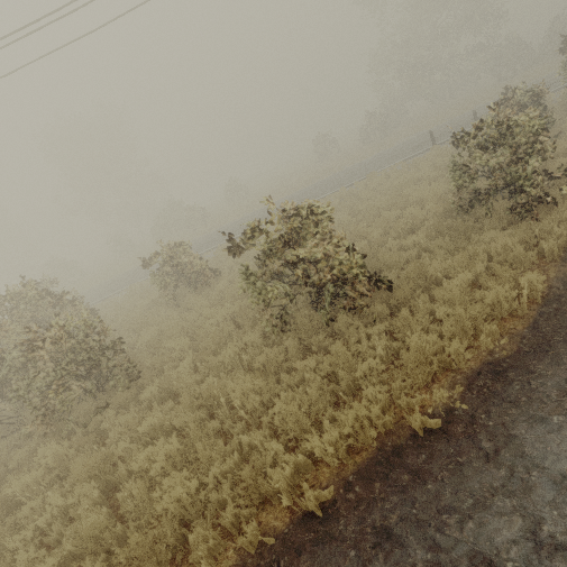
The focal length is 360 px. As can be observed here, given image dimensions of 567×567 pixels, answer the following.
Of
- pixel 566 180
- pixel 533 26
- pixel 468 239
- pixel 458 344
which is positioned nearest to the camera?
pixel 458 344

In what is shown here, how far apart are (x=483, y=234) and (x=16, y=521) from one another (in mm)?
10570

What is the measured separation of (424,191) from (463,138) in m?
4.17

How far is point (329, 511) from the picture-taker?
4321mm

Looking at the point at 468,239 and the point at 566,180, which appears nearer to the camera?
the point at 468,239

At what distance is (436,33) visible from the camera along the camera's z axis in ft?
107

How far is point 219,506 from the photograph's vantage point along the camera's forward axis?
195 inches

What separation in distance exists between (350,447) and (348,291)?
3047mm

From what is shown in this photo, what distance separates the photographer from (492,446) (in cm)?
423

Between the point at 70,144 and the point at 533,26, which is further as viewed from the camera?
the point at 533,26

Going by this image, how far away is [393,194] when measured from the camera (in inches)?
529

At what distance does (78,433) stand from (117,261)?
1303 inches

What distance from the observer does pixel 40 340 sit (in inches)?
304

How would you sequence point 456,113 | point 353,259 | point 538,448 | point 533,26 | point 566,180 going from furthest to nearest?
point 533,26, point 456,113, point 566,180, point 353,259, point 538,448

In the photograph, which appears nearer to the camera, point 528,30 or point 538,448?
point 538,448

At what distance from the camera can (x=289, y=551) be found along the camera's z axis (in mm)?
4099

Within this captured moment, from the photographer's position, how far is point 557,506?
3.49 metres

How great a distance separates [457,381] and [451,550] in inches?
89.3

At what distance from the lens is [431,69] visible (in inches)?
1261

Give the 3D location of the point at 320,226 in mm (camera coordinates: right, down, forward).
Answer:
(721, -1123, 7032)

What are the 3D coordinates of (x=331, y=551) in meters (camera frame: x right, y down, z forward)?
(0.52, 2.90, 3.93)
